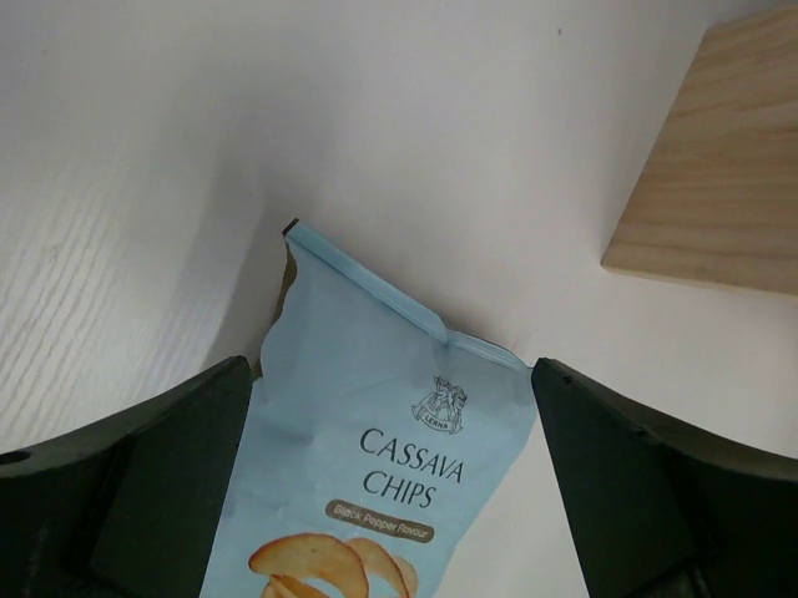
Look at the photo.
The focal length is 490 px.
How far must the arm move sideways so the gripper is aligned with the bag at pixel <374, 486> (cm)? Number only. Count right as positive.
-1.0
